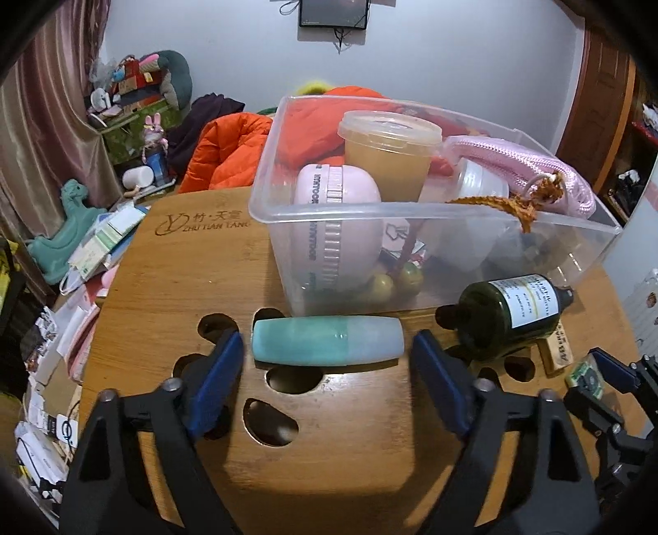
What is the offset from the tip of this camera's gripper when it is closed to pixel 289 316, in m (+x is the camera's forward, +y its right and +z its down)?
(0.001, -0.021, -0.008)

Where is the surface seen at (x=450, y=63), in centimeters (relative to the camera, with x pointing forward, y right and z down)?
(115.2, 82.4, -137.1)

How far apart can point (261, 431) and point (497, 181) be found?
175 millimetres

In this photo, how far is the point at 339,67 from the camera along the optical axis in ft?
4.093

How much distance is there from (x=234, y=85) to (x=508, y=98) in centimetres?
201.8

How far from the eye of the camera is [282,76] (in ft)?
4.175

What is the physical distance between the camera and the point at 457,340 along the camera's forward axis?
12.5 centimetres

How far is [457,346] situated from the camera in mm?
122

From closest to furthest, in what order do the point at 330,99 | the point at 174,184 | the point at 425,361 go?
the point at 425,361 < the point at 330,99 < the point at 174,184

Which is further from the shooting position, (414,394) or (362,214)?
(414,394)

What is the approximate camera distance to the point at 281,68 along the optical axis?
1.233 m

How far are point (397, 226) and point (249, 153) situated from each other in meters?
0.258

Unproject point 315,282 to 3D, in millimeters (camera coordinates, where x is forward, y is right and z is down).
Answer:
(104, -6, 7)

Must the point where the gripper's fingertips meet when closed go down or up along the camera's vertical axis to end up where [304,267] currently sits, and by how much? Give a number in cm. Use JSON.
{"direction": "up", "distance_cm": 3.4}

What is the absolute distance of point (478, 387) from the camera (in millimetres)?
67

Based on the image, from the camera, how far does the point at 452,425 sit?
0.061m

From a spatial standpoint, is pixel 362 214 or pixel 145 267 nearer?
pixel 362 214

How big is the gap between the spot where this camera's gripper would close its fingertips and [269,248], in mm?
68

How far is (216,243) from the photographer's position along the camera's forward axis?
16.3 centimetres

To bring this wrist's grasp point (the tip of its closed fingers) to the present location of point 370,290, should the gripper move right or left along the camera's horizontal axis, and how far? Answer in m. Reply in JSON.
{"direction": "right", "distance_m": 0.019}

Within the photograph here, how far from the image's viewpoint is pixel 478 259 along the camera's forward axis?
0.102 m

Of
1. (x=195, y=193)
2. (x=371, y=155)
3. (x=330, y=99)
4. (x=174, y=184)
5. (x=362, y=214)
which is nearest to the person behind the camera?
(x=362, y=214)

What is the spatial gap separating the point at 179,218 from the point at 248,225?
0.066m

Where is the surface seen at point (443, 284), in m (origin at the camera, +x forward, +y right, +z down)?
(0.117, 0.057, 0.009)

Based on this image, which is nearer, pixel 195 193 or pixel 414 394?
pixel 414 394

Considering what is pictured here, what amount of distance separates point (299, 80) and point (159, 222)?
5.317ft
